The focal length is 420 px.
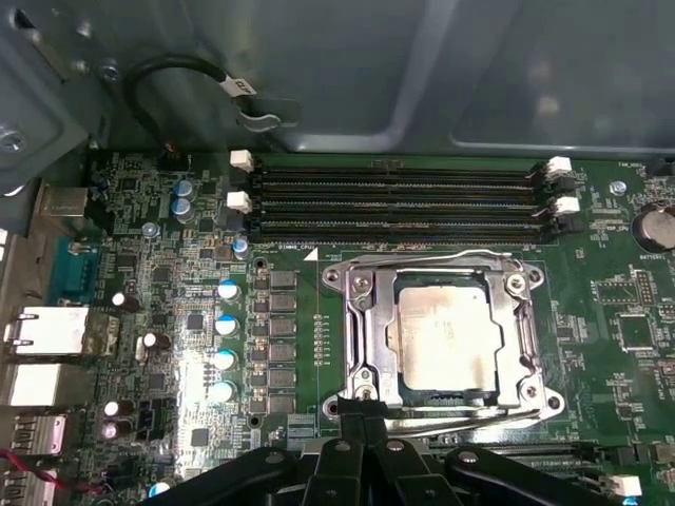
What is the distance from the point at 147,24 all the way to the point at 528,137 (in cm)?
17.1

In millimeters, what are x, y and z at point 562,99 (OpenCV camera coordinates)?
(96, -68, 176)

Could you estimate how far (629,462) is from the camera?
157mm

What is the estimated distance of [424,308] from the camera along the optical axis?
181 millimetres

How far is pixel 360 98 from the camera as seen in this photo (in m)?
0.18

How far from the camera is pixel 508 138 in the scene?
0.665 ft

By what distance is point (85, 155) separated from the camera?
198 millimetres

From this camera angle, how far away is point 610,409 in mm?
181

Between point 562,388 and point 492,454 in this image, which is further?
point 562,388

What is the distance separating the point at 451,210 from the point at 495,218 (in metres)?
0.02

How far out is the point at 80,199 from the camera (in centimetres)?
16.7

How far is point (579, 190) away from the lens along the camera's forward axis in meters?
0.21

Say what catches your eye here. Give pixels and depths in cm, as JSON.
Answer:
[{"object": "socket", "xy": [439, 336], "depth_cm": 17.8}]

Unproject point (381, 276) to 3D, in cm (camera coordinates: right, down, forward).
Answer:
(2.0, 0.8, 18.6)

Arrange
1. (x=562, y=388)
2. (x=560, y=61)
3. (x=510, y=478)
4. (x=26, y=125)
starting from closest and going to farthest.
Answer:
(x=510, y=478) → (x=26, y=125) → (x=560, y=61) → (x=562, y=388)

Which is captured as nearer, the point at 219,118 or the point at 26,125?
the point at 26,125

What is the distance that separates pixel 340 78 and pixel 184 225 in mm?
95

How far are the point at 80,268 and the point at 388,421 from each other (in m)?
0.14
